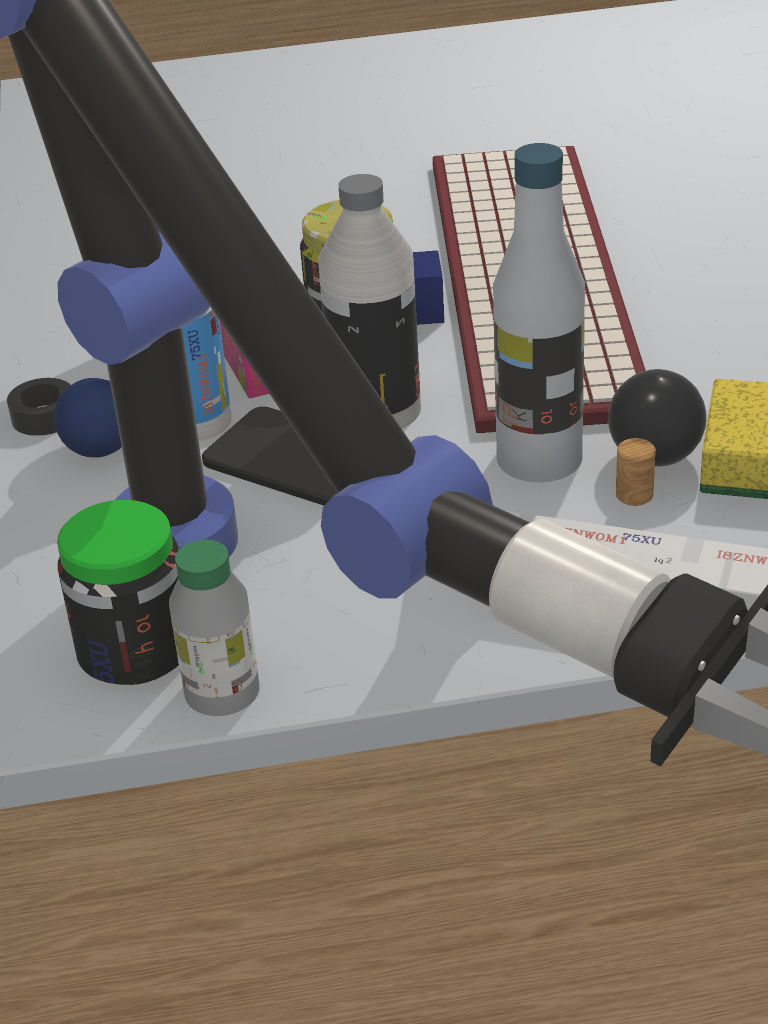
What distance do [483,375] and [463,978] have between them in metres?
0.716

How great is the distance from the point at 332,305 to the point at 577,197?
379 mm

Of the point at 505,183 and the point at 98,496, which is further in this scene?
the point at 505,183

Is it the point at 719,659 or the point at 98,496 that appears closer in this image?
the point at 719,659

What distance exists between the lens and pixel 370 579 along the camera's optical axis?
0.918m

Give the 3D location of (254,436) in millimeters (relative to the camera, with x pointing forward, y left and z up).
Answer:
(1241, 93, 54)

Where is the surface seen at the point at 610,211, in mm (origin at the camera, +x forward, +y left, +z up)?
(1503, -197, 261)

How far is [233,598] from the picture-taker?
98.5cm

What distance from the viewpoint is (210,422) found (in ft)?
4.100

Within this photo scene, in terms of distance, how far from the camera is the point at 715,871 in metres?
1.806

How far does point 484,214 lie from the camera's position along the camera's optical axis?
1.475 meters

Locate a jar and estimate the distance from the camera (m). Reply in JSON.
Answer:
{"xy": [120, 590], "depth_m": 1.000}

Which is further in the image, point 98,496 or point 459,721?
point 98,496

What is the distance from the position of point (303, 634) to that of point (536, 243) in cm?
28.7

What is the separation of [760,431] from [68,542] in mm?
468

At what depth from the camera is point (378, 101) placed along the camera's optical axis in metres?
1.716

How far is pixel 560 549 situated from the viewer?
86.2cm

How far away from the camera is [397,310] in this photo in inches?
47.06
